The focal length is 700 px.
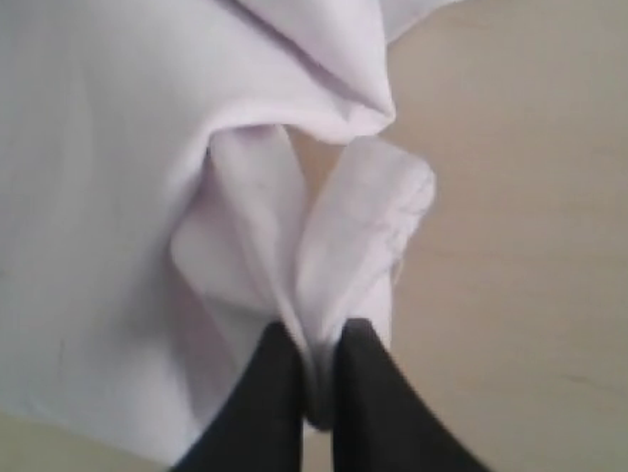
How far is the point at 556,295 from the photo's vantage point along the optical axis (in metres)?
0.214

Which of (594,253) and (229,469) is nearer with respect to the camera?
(229,469)

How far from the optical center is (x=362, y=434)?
0.277 feet

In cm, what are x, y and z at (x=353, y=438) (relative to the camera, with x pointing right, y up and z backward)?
(0.5, -2.4, -8.6)

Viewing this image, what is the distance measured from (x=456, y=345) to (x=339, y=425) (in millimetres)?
129

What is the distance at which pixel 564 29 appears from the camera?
209mm

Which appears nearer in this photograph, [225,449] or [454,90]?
[225,449]

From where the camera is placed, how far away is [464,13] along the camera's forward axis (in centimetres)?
21.8

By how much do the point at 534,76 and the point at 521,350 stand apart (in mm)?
83

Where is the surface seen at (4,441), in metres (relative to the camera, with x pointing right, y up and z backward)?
(-0.122, -0.081, -0.287)

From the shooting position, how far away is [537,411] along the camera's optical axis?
0.216m

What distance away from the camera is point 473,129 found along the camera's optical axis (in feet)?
0.712

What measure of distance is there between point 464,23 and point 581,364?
110mm

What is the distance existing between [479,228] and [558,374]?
49mm

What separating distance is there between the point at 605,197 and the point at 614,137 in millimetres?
18

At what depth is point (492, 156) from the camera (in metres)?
0.216

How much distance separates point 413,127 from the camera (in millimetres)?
223

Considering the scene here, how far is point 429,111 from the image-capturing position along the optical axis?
222 mm

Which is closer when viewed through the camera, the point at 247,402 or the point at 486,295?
the point at 247,402

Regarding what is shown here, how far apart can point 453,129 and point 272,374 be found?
0.461 ft

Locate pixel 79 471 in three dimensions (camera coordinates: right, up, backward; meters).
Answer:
(-0.088, -0.088, -0.273)
